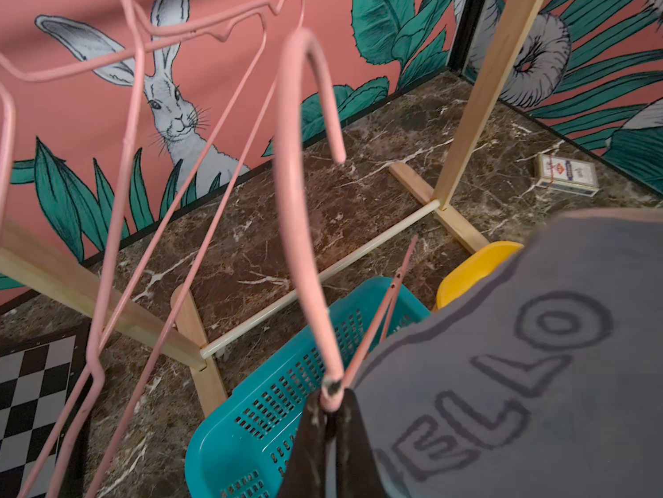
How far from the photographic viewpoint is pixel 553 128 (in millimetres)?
662

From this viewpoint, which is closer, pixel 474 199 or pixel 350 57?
pixel 474 199

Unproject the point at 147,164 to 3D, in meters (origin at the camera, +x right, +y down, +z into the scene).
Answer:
(-0.297, -0.127, 0.465)

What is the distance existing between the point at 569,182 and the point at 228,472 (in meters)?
0.626

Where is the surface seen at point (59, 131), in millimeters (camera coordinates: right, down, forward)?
(-353, -143, 369)

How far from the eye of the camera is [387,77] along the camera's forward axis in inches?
25.86

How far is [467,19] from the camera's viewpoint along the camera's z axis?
2.171 ft

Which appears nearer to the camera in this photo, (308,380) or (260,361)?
(308,380)

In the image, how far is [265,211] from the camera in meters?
0.514

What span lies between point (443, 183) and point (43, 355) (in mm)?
595

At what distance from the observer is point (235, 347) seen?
1.336 feet

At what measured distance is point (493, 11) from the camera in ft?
2.098

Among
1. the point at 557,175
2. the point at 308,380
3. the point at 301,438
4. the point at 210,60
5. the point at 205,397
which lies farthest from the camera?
the point at 557,175

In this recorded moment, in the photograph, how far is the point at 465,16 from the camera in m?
0.658

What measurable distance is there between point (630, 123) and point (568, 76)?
138 mm

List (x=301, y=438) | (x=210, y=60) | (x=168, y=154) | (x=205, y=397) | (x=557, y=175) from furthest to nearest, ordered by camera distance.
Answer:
1. (x=557, y=175)
2. (x=168, y=154)
3. (x=210, y=60)
4. (x=205, y=397)
5. (x=301, y=438)

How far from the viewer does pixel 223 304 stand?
43.7cm

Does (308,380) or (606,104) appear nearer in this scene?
(308,380)

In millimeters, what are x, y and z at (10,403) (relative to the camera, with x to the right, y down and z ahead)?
(-389, 175, 357)

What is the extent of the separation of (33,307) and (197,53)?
0.438 meters

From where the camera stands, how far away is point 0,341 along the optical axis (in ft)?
1.385

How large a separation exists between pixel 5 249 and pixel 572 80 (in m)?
0.848

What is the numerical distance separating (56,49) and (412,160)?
528 mm
